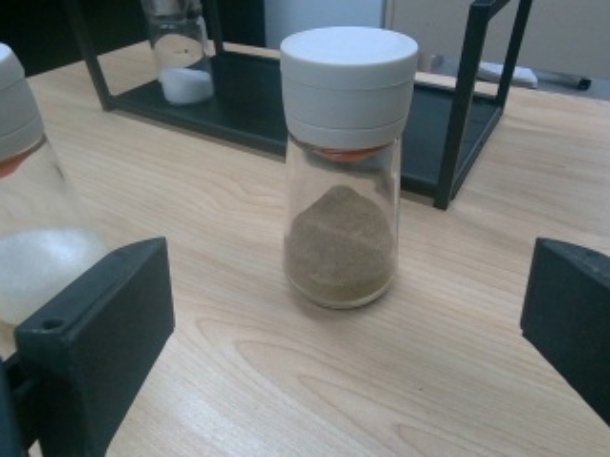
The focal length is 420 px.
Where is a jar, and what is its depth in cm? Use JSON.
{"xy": [347, 65], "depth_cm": 16.4}
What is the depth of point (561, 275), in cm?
8.6
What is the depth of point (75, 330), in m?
0.062
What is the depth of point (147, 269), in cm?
8.3
